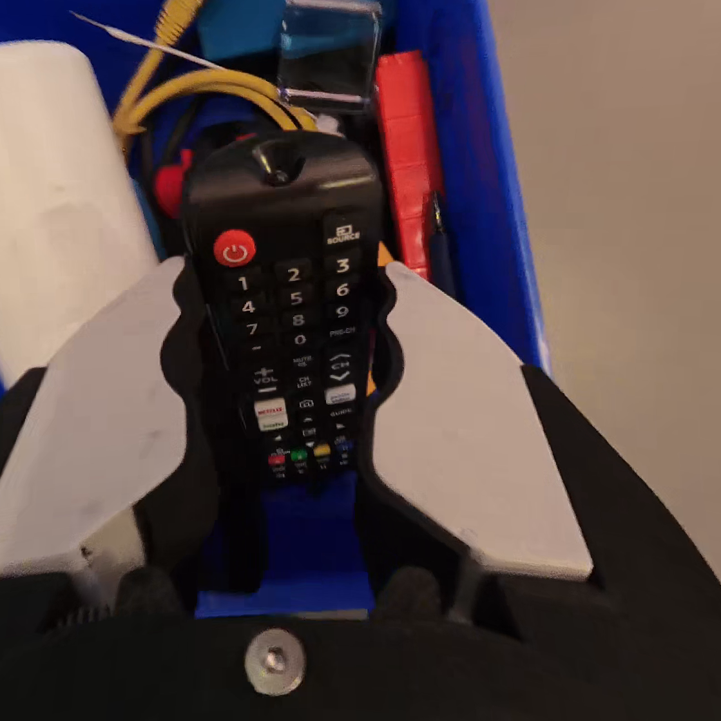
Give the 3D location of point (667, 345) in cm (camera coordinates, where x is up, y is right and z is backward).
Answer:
(1.0, 13.5, -25.8)

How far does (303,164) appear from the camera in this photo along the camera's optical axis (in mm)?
105

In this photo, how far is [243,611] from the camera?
0.231m

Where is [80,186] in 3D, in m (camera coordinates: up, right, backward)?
(0.057, -0.092, -0.152)

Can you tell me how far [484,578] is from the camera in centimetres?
6.8

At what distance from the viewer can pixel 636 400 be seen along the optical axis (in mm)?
263

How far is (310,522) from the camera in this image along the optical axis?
0.879ft

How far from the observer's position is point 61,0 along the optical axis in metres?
0.200

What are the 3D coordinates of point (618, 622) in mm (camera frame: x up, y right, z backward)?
(-28, 27, -65)

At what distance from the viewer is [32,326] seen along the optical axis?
0.159 meters

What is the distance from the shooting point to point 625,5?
0.235 meters

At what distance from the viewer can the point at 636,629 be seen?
0.212ft
